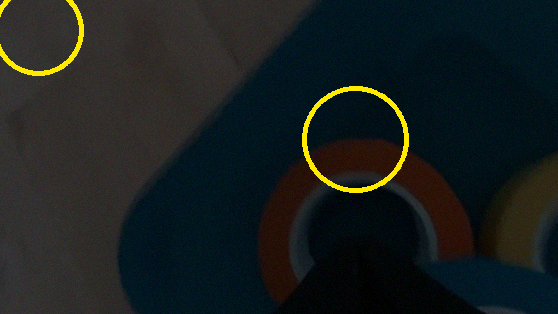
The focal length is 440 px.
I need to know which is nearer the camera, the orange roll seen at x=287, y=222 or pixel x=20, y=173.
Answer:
The orange roll seen at x=287, y=222.
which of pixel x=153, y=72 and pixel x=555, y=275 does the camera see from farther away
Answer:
Pixel x=153, y=72.
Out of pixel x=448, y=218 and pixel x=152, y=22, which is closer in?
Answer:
Pixel x=448, y=218.
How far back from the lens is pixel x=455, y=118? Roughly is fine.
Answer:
About 14 centimeters.
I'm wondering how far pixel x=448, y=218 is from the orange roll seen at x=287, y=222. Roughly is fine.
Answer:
About 5 centimeters.
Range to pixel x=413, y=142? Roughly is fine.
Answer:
About 15 centimeters.
